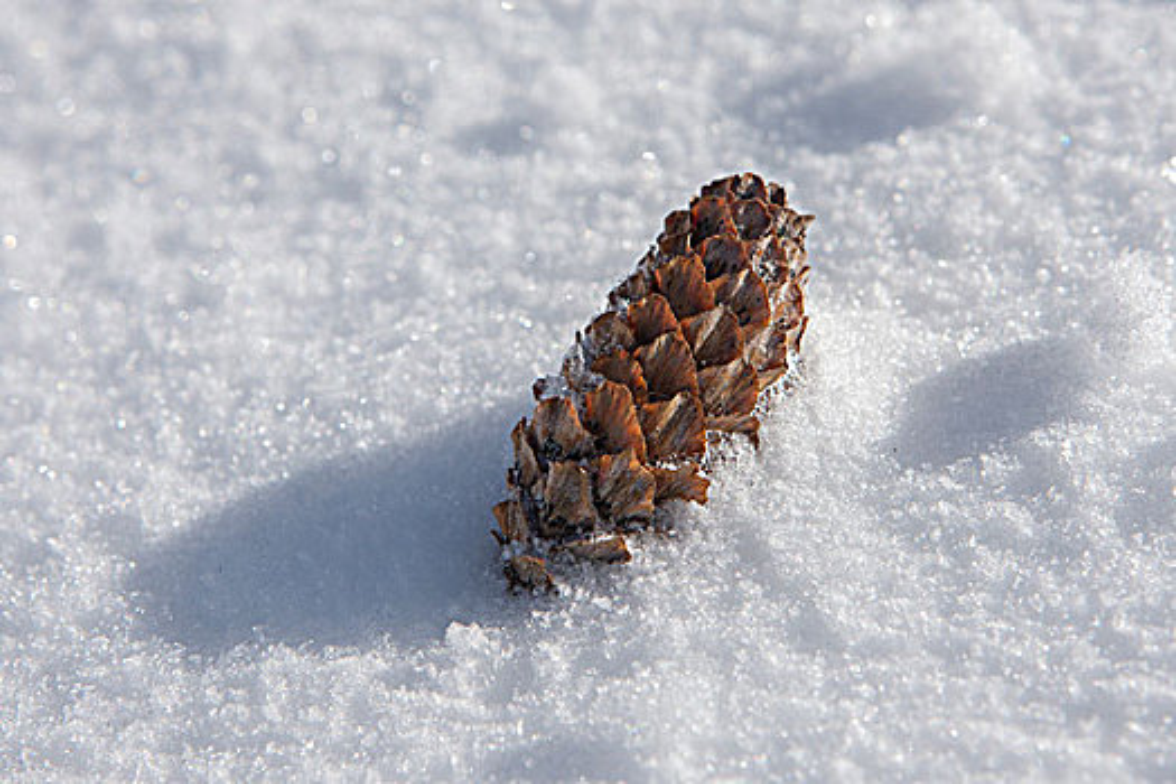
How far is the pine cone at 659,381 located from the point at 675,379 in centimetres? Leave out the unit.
0.3

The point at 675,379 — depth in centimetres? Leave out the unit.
26.3

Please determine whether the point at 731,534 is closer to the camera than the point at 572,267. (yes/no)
yes

